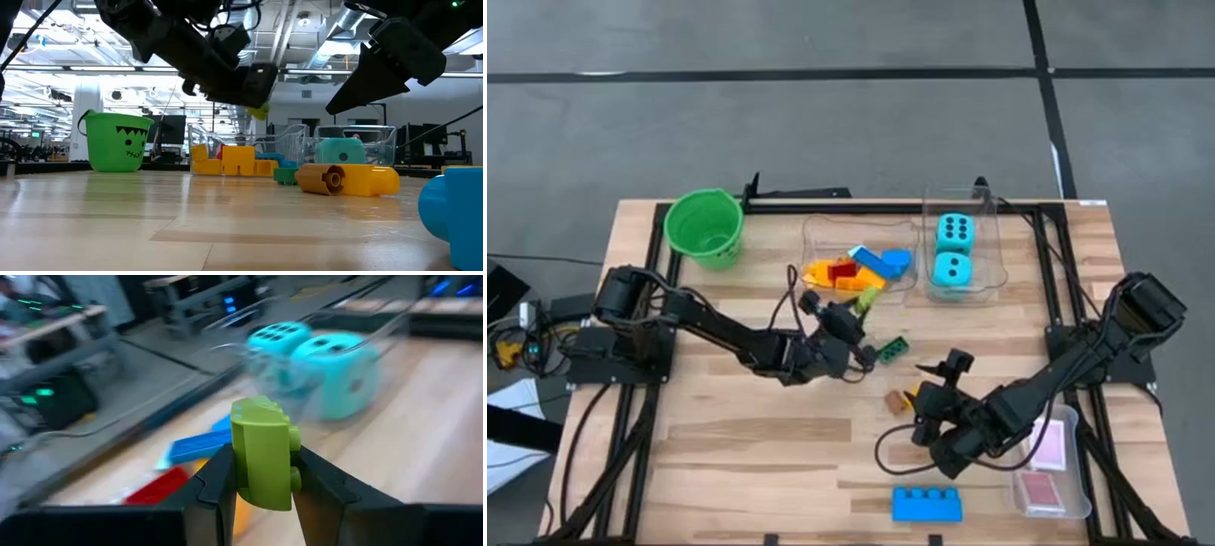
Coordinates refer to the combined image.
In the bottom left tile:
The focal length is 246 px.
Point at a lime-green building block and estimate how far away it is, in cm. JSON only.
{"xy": [262, 454], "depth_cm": 9.0}
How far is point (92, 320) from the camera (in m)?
2.71
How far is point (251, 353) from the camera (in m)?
0.37
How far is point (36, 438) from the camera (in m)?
2.47
